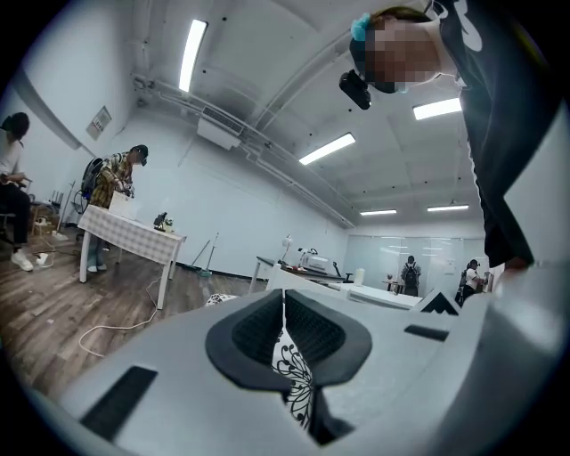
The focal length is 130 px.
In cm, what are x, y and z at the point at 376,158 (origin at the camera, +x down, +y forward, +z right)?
(-172.8, 283.4, 236.6)

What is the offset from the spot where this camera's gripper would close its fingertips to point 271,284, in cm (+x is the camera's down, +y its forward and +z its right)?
(20.7, 45.8, -6.5)

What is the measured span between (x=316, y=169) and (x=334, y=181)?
0.822 metres

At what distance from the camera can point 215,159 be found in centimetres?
273.5

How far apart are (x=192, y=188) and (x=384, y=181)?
17.056 feet

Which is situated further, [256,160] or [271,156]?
[271,156]

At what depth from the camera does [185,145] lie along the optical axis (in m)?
2.291

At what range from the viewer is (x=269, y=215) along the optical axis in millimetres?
3608

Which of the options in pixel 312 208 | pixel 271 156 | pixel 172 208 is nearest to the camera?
pixel 172 208

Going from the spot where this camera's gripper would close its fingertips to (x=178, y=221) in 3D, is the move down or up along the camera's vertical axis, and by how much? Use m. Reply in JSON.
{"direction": "up", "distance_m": 0.152}

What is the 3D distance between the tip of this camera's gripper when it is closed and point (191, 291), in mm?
2140

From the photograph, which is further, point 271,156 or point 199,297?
point 271,156

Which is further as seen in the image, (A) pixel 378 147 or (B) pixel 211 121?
(A) pixel 378 147

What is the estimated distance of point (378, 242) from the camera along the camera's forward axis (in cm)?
457.4

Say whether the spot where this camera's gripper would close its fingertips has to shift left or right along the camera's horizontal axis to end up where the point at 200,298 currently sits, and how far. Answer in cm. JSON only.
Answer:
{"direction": "left", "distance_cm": 111.0}

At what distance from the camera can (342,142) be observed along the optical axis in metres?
1.843

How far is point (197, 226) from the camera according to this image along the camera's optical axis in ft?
8.383

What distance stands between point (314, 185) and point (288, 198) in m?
1.195

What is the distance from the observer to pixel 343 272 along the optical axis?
526.3 cm

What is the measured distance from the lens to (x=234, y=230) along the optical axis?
3.050 meters

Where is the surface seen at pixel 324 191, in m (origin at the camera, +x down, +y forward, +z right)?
(-1.274, 4.782, 1.508)

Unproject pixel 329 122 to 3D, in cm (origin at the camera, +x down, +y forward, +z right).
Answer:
(-215.4, 229.4, 95.3)

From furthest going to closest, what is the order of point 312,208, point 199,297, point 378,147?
point 312,208 > point 378,147 > point 199,297

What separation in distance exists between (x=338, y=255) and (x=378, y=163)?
4026mm

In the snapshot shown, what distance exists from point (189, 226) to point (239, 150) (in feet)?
7.248

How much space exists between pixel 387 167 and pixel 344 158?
1259 millimetres

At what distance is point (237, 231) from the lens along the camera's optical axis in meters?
3.088
